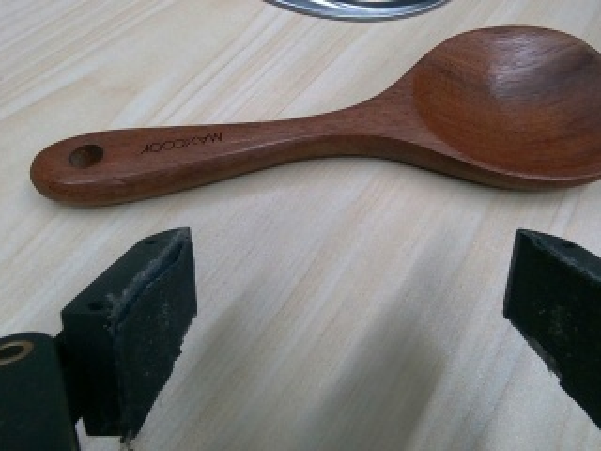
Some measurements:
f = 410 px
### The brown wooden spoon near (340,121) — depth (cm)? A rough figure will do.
14 centimeters.

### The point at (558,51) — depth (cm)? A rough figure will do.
16 centimeters.

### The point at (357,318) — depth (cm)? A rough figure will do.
12 centimeters.

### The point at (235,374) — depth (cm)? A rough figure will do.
11 centimeters.

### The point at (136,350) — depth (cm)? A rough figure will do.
7 centimeters.

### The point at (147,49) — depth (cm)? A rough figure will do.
17 centimeters.

